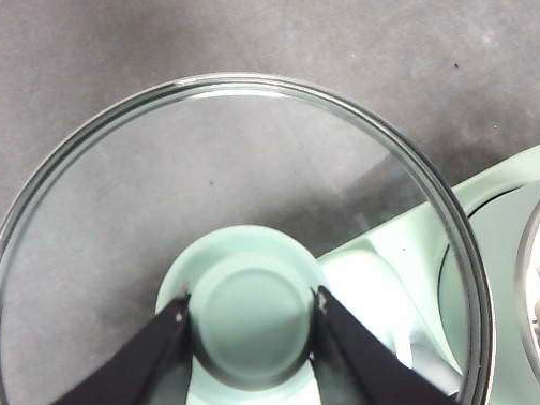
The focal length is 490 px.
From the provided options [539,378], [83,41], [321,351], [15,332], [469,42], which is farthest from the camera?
[469,42]

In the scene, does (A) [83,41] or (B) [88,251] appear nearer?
(B) [88,251]

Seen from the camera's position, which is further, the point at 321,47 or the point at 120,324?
the point at 321,47

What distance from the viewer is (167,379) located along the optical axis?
0.309ft

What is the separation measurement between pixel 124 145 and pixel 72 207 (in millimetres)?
60

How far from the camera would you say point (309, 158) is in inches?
14.91

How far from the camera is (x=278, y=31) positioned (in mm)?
396

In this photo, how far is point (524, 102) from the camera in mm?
406

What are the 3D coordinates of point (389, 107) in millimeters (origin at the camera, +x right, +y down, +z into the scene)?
(96, -76, 393)

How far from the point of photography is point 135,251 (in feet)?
1.154

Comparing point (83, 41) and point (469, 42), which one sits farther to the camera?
point (469, 42)

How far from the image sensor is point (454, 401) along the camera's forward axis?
7.6cm

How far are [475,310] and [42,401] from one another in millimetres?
292

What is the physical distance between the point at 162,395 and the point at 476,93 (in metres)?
0.384

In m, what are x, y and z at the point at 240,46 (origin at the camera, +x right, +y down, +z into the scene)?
(-0.024, -0.126, 0.390)

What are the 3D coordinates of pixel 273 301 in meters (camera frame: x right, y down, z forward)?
(0.001, 0.022, 0.111)

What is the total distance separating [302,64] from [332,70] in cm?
2.5

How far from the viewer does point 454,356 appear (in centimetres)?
29.8

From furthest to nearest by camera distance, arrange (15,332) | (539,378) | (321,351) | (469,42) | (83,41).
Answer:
1. (469,42)
2. (83,41)
3. (15,332)
4. (539,378)
5. (321,351)

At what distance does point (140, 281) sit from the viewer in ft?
1.143

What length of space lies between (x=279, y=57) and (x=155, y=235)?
17.2 cm

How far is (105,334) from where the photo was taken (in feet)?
1.110

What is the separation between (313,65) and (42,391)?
310 mm
